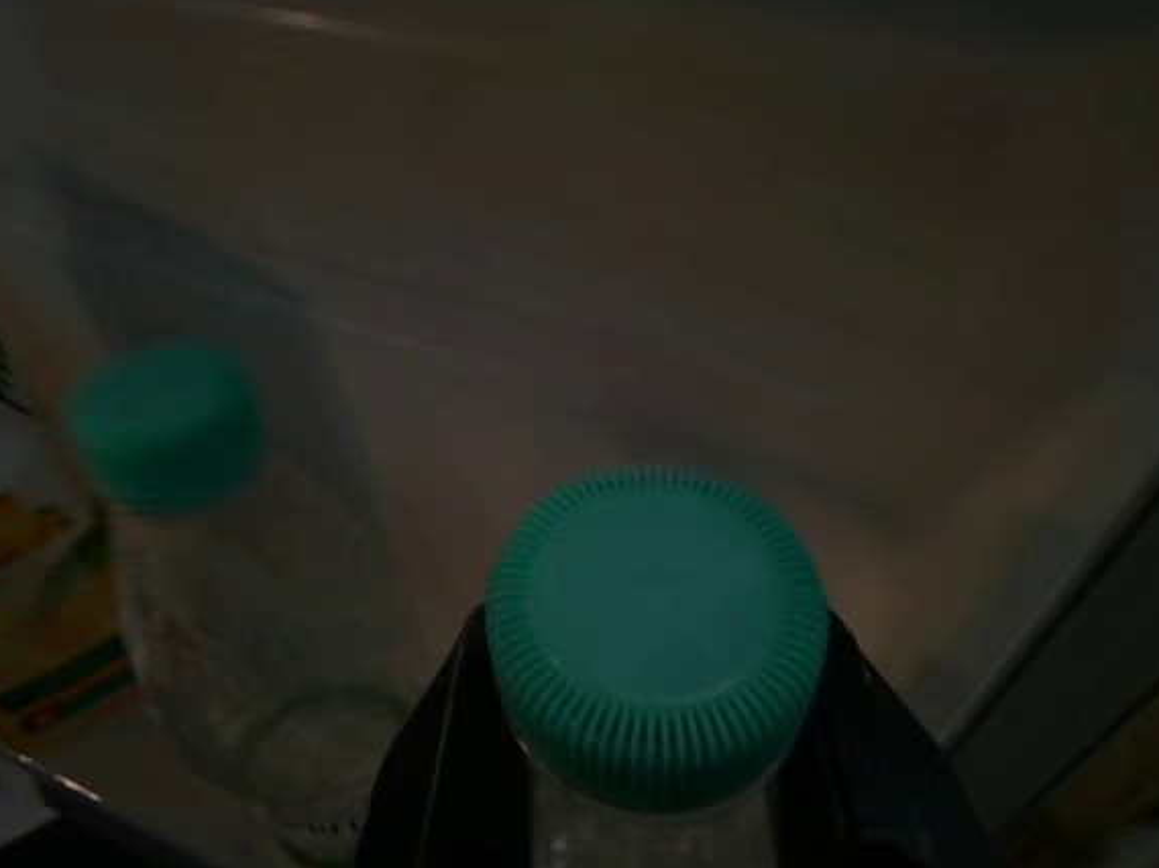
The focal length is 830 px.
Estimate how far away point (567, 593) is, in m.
0.07
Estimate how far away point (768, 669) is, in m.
0.07
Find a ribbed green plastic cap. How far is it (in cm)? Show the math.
Pixel: (658, 610)
Endpoints: (656, 467), (656, 811)
Span in the image = 811 - 467 = 344 px
Real span ~ 3.2 cm
Distance from the camera = focal length * real span / span in the image = 830 * 3.2 / 344 = 7.7 cm
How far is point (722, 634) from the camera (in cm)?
7.0
